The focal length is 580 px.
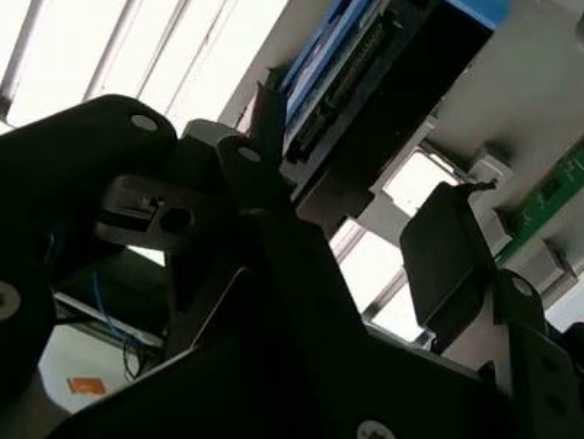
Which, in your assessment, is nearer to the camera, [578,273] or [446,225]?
[446,225]

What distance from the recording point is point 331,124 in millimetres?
131

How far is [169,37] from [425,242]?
7.15 inches

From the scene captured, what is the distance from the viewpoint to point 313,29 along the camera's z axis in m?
0.26

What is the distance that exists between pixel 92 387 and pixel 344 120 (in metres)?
1.35

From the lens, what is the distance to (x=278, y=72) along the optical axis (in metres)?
0.27

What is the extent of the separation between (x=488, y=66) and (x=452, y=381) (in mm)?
209

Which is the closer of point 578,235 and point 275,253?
point 275,253

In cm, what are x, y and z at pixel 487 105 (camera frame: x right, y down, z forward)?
(9.3, -5.4, 26.9)

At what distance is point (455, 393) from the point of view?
83mm

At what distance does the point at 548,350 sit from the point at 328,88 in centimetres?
7.3

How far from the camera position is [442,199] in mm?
151

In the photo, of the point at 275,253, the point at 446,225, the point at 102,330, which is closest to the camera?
the point at 275,253

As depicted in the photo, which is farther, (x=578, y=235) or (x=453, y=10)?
(x=578, y=235)

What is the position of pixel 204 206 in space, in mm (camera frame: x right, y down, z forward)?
(-16, -2, 107)

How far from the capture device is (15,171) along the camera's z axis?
8.4 centimetres

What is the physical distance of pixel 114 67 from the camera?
0.28m

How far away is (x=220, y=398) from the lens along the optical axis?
0.228 ft

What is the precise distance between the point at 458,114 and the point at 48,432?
24.6cm

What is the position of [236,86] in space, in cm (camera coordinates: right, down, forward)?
(-2.7, -6.5, 28.3)

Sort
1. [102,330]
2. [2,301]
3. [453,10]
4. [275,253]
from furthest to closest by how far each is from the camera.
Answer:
[102,330] > [453,10] > [275,253] > [2,301]

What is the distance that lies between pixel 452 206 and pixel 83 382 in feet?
4.41

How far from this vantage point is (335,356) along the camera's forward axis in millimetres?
72
